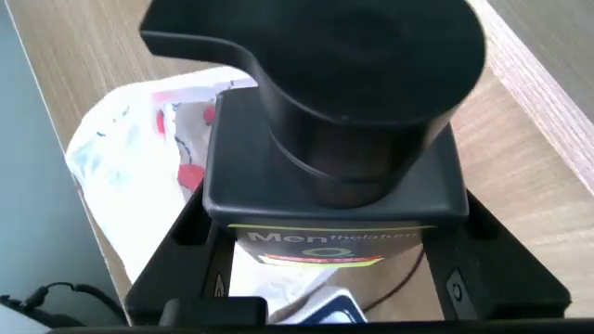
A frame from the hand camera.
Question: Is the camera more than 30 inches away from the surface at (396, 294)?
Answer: Nope.

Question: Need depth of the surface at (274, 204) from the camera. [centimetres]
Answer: Somewhere near 7.3 centimetres.

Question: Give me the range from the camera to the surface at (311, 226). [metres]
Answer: Estimated at 0.078 metres.

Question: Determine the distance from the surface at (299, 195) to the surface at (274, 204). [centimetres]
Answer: They're about 0.6 centimetres apart.

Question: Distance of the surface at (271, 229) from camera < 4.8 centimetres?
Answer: Nope.

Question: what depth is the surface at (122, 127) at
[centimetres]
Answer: Its depth is about 24.3 centimetres.

